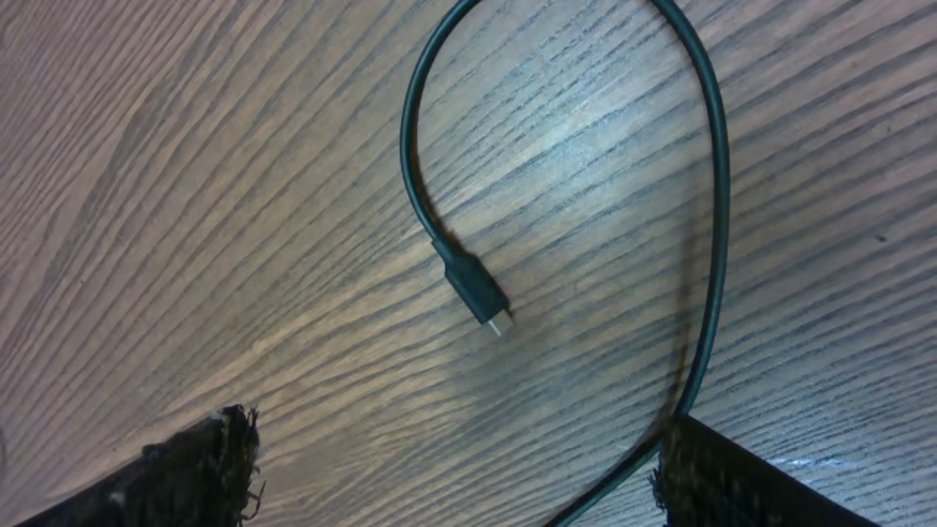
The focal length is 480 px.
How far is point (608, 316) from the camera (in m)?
0.16
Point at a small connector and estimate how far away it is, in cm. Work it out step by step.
Location: (473, 283)
Edges: (442, 242), (507, 329)
Span in the image = √((507 - 442)² + (329 - 242)²) = 109 px
Actual span ≈ 3.9 cm
Distance = focal length · actual span / span in the image = 480 · 3.9 / 109 = 17.2 cm
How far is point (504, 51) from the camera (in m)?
0.16
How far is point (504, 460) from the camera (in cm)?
18.4
